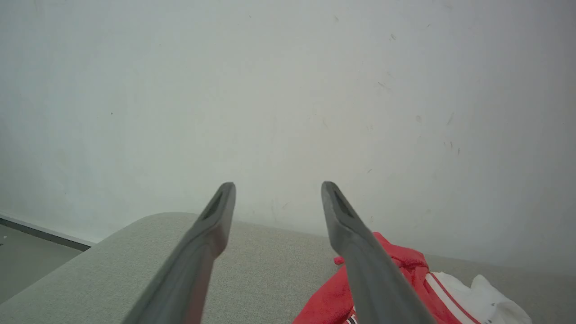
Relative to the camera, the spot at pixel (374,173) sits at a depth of 53 centimetres.
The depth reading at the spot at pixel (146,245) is 40 centimetres.
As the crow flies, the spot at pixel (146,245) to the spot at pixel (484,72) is 74 centimetres.
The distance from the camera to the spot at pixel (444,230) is 53 centimetres.
